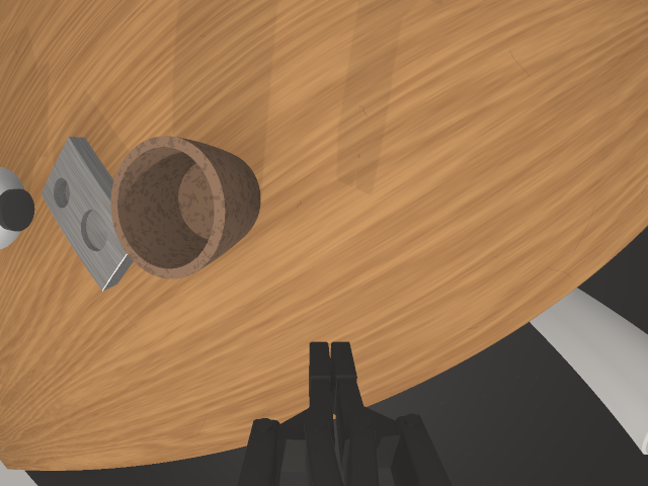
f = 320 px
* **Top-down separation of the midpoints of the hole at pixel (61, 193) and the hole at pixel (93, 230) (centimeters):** 4.1 cm
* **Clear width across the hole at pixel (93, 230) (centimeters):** 2.6 cm
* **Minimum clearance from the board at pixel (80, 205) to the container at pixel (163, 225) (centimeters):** 2.1 cm
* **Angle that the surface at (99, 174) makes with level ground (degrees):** 89°
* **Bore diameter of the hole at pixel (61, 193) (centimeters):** 2.0 cm
